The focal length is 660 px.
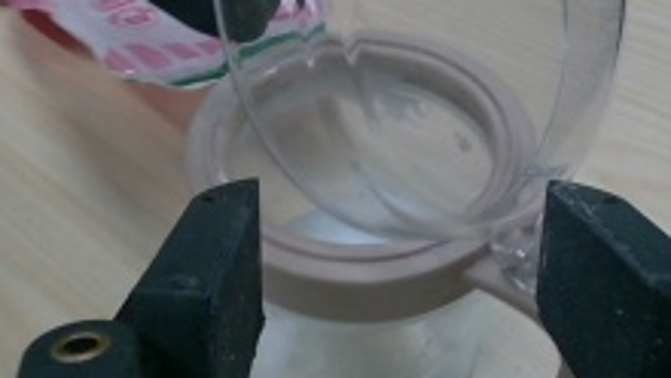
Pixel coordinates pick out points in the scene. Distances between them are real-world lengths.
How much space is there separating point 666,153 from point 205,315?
254mm

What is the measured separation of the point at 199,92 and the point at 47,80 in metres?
0.07

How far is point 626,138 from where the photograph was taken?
0.28 meters

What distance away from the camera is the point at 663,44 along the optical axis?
1.044ft

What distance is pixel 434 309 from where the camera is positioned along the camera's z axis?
0.463 feet

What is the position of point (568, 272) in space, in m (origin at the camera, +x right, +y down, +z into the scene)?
(0.030, 0.011, 0.085)

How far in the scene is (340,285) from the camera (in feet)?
0.44

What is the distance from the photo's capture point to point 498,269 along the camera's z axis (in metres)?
0.14

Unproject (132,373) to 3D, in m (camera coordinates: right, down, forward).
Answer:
(-0.019, 0.017, 0.063)

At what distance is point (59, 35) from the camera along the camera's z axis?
327 mm

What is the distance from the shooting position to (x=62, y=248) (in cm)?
24.5

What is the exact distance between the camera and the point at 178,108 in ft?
0.96

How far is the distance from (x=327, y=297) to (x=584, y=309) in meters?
0.07

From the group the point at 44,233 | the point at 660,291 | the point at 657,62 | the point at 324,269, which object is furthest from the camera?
the point at 657,62

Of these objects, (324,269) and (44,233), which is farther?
(44,233)

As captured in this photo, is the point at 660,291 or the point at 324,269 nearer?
the point at 660,291

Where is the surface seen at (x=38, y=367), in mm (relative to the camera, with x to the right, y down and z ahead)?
(-28, 17, 63)

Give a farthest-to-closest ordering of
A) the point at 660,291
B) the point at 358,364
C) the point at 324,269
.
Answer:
the point at 358,364
the point at 324,269
the point at 660,291

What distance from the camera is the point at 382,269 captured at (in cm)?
13.5

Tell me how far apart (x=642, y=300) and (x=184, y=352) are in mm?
48

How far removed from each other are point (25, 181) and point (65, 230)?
3.4cm

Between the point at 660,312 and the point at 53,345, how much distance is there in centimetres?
6.2
